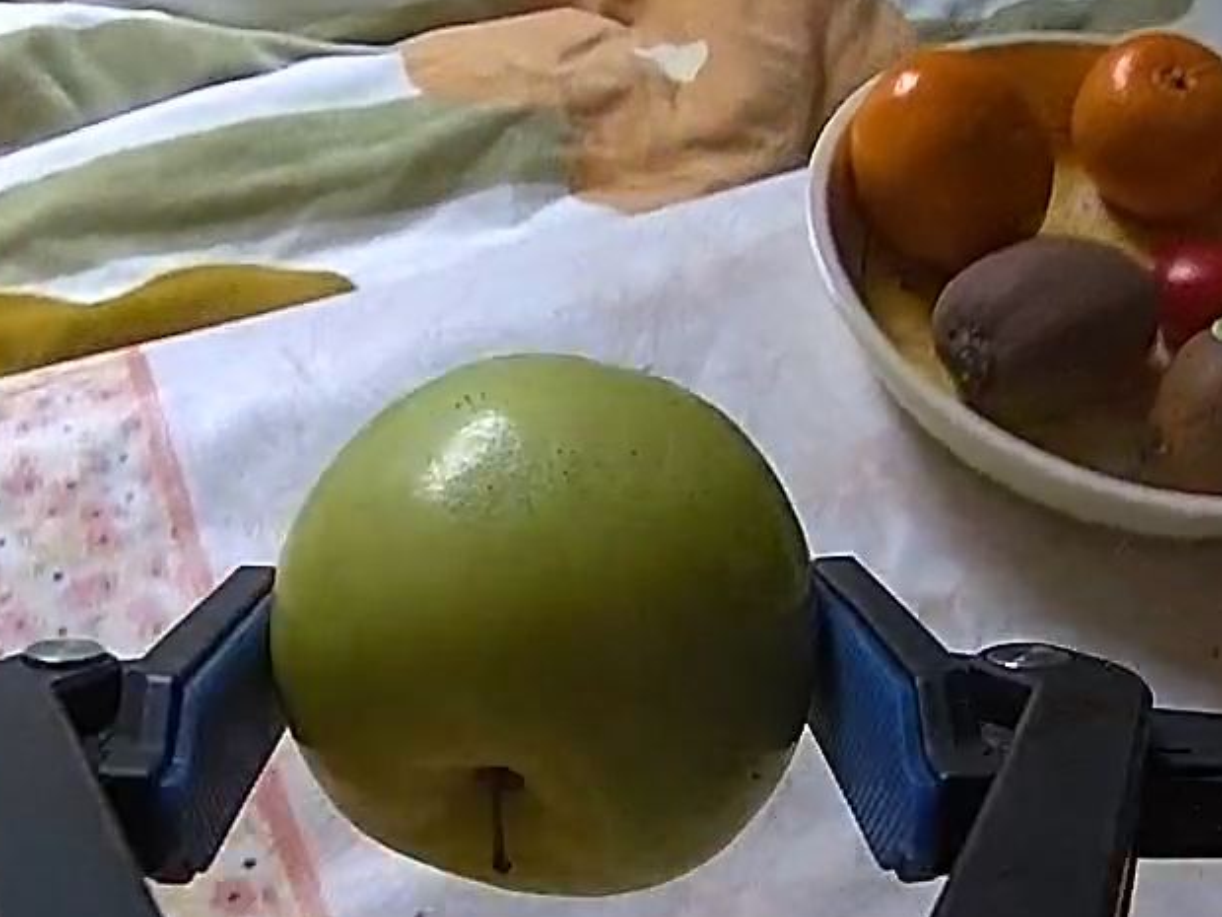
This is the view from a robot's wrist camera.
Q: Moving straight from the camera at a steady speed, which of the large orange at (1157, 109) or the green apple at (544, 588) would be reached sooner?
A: The green apple.
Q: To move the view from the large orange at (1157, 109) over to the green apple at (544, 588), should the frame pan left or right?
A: Left.
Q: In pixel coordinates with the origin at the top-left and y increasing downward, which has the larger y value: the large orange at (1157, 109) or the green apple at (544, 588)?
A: The green apple.
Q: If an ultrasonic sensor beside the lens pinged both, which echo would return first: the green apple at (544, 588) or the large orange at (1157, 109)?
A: The green apple.
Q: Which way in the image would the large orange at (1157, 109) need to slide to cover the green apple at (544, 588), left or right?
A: Left.
